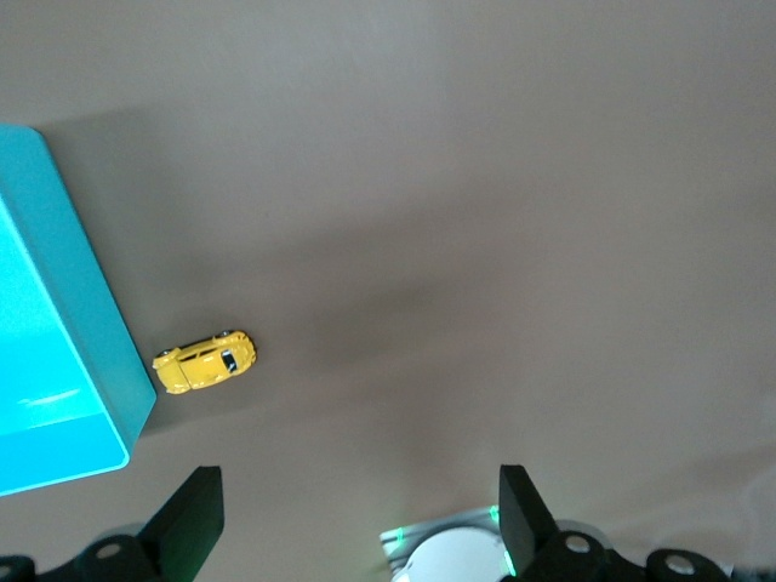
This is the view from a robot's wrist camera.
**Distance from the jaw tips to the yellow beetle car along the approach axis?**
~316 millimeters.

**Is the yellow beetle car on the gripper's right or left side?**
Left.

